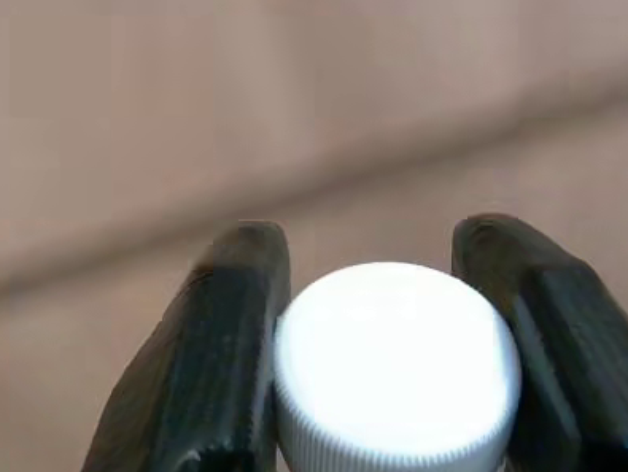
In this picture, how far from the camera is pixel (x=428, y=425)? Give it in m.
Roughly 0.066m
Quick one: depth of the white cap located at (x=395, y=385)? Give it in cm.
Roughly 7.0cm
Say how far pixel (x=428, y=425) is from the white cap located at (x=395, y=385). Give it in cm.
Roughly 0.6cm
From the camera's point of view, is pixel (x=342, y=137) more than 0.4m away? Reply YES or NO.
NO
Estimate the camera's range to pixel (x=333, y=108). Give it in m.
Roughly 0.245m
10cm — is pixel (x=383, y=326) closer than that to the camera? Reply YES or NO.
YES
